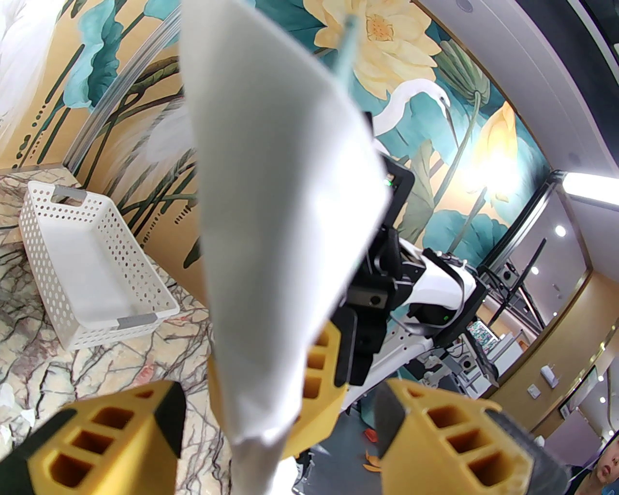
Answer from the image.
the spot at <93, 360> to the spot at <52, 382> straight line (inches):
3.4
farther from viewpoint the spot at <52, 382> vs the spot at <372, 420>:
spot at <372, 420>
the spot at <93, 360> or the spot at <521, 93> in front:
spot at <93, 360>
